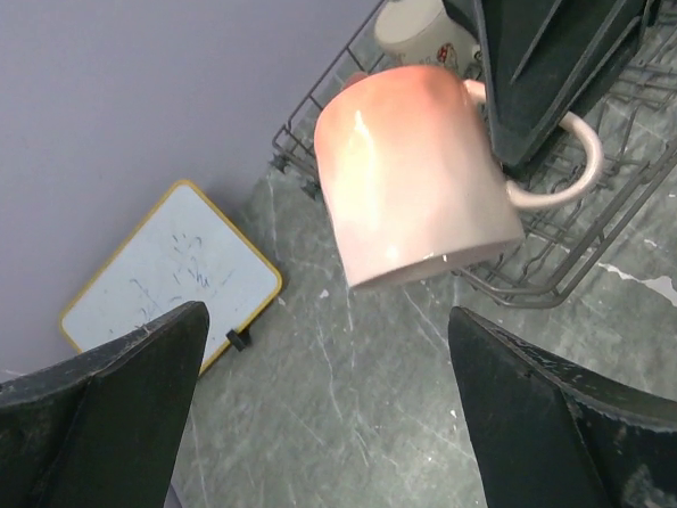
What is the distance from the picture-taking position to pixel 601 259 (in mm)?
412

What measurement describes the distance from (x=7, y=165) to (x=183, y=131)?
0.734ft

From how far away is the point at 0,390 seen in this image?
7.2 cm

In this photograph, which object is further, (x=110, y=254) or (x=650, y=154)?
(x=110, y=254)

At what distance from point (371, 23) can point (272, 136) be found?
0.258 m

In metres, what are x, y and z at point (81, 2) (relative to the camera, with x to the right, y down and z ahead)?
(-0.298, -0.291, 0.510)

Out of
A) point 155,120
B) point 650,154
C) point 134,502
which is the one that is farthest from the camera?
point 155,120

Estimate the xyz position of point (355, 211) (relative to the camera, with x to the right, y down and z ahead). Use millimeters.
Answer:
(7, -18, 188)

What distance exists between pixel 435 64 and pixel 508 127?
39.4cm

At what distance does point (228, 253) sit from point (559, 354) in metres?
0.415

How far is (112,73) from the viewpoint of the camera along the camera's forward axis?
0.559 meters

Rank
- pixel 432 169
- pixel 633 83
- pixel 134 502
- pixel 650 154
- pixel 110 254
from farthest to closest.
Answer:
pixel 110 254 → pixel 633 83 → pixel 650 154 → pixel 432 169 → pixel 134 502

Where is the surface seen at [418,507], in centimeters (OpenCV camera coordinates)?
(7.4, 23.5, 40.9)

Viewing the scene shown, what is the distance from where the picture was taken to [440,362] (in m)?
0.454

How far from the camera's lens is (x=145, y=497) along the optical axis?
102 millimetres

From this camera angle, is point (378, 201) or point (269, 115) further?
point (269, 115)

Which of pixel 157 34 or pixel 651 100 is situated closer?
pixel 651 100

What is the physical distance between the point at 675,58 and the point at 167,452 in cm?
56.6

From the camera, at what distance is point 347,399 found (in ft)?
1.626

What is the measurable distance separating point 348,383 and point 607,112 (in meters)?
0.400

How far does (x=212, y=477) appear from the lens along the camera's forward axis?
1.818 ft

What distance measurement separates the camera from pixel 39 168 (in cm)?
55.4

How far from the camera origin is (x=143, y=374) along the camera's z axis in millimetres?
102
